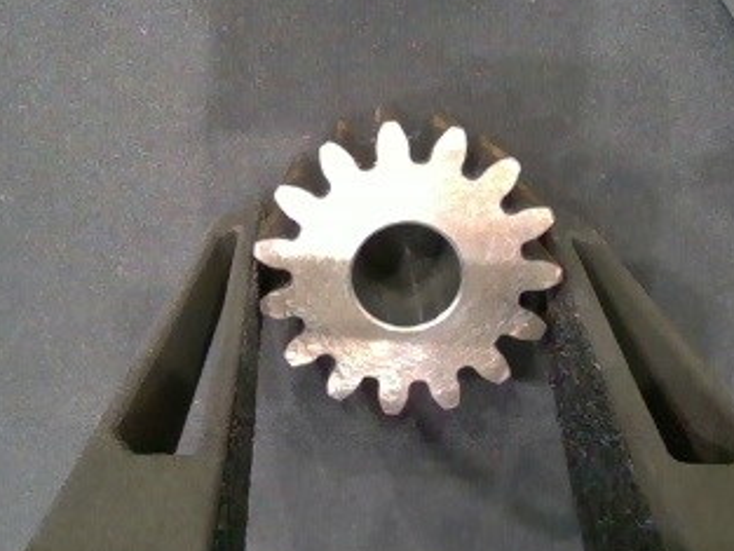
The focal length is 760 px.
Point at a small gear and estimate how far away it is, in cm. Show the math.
Location: (404, 261)
Opposite edges: (388, 122), (422, 383)
Size in the image = √((422 − 388)² + (383 − 122)²) = 263 px
Actual size ≈ 4.0 cm
Depth = focal length × actual size / size in the image = 760 × 4.0 / 263 = 11.6 cm
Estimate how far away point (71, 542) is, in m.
0.068
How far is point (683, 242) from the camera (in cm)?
12.8
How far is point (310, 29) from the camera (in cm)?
12.0
